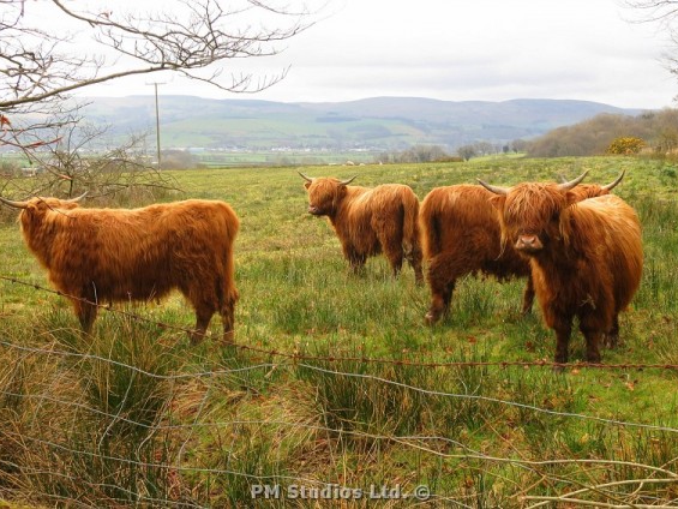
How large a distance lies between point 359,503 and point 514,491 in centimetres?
73

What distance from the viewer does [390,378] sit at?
13.9 feet

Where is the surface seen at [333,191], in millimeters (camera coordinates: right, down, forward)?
(-88, -927, 10321)

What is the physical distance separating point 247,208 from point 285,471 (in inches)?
716

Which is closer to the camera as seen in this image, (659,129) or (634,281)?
(634,281)

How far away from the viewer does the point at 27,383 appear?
4048mm

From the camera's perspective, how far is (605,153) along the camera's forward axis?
52699mm

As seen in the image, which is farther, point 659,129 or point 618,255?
point 659,129

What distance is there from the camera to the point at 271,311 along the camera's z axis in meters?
7.14

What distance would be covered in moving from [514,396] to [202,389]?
1.97m

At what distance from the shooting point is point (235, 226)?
6.08m

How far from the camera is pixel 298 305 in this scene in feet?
22.6

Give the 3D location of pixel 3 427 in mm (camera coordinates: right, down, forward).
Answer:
(-1788, 923, 3739)

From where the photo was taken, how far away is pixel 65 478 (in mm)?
3400

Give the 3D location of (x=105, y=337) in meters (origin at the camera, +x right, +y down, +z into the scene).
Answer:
(-1.56, 0.56, 4.68)

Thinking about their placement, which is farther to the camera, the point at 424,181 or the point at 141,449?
the point at 424,181

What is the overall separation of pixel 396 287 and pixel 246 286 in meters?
1.98

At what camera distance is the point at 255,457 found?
337cm

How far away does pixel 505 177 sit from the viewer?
943 inches

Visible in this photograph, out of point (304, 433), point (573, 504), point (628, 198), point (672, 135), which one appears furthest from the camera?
point (672, 135)

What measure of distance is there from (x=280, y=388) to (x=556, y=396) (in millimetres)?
1728

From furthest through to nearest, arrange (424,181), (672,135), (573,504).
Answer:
(672,135), (424,181), (573,504)

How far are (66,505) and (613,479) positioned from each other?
8.28 feet
